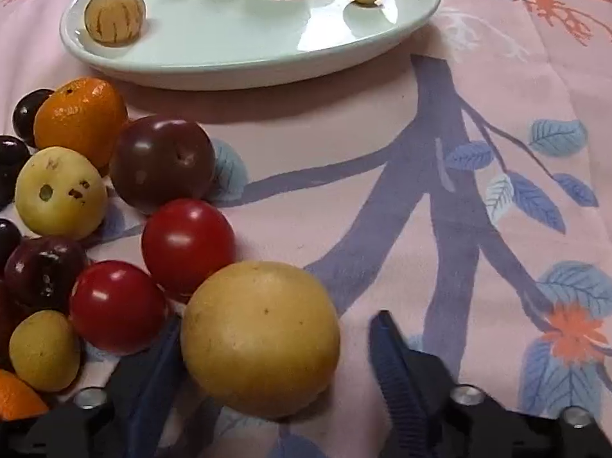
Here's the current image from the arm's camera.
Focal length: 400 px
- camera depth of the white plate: 8.8 inches
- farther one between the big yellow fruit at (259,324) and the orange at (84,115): the orange
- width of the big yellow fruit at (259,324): 1.7 inches
